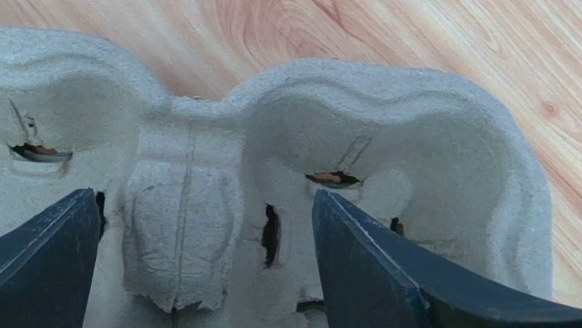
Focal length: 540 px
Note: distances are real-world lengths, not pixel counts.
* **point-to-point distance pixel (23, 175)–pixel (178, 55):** 3 in
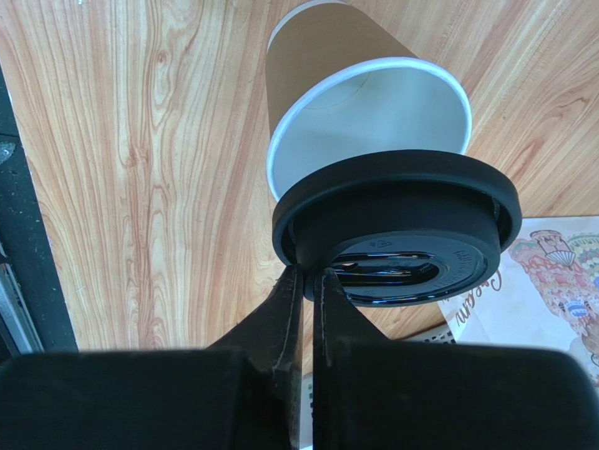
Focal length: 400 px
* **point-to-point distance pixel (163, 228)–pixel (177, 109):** 4 in
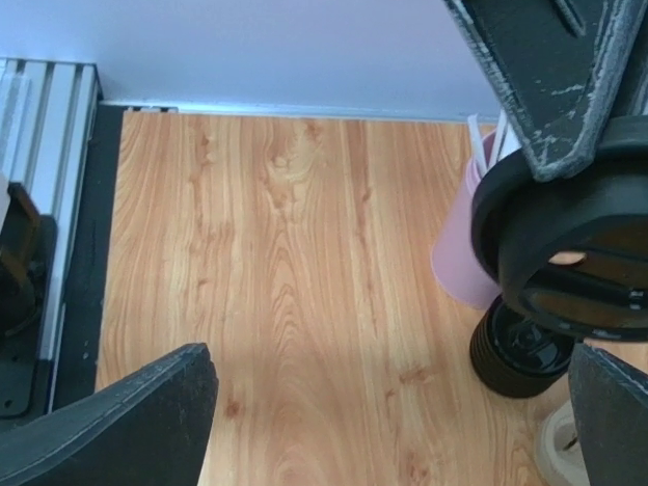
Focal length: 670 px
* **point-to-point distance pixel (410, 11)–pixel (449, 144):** 6 in
